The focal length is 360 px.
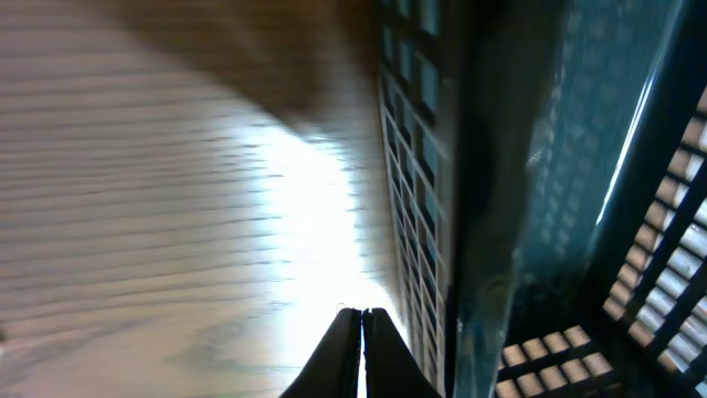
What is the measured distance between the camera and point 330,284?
0.531 ft

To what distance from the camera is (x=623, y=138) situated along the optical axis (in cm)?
15.0

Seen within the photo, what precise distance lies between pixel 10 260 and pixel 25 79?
6.7cm

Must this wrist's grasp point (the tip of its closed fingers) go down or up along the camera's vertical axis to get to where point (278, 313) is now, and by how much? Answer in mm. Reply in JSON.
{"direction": "down", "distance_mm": 19}

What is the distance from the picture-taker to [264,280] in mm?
151

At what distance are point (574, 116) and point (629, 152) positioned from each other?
0.041 meters

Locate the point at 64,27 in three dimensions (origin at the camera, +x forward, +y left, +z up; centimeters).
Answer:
(8.8, 7.2, 4.3)

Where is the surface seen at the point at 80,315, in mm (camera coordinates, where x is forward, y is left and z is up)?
(141, 110, -46)

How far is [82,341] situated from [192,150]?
10.5cm

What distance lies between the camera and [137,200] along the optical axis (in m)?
0.118

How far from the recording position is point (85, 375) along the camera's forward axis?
6.35 inches

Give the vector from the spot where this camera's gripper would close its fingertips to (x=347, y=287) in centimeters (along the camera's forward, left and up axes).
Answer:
(7.0, 0.3, -0.7)

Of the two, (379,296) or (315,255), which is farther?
(379,296)

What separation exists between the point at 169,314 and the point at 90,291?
3.1 centimetres

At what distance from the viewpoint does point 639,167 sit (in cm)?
15.6

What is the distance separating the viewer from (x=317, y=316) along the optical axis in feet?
0.567

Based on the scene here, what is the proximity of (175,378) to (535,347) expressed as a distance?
194mm

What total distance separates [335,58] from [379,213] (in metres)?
0.063

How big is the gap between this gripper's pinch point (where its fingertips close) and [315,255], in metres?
0.057

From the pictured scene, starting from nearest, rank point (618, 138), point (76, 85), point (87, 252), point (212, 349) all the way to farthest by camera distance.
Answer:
point (76, 85)
point (87, 252)
point (618, 138)
point (212, 349)

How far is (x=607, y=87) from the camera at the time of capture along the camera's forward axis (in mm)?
133

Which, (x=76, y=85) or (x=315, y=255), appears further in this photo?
(x=315, y=255)

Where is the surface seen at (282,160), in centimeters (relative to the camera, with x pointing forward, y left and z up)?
(12.1, 2.5, 1.3)

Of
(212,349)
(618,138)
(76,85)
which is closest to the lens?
(76,85)

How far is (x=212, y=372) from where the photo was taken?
0.592 ft

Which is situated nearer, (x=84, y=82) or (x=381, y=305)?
(x=84, y=82)

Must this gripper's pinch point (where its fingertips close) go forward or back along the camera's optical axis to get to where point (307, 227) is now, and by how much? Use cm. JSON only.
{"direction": "forward", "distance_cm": 4.5}
